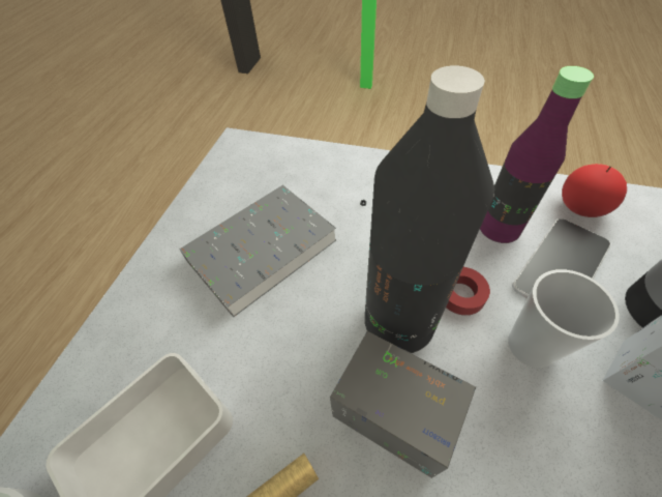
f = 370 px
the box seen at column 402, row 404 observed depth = 33.0 centimeters
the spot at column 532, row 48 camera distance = 231.6 centimeters
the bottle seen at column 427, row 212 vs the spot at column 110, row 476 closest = the bottle seen at column 427, row 212
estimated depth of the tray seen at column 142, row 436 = 38.9 centimeters
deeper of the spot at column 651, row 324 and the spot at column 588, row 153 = the spot at column 588, row 153
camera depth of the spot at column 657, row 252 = 50.6 centimeters
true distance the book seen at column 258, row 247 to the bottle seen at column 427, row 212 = 30.5 centimeters
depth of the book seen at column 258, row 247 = 50.3 centimeters
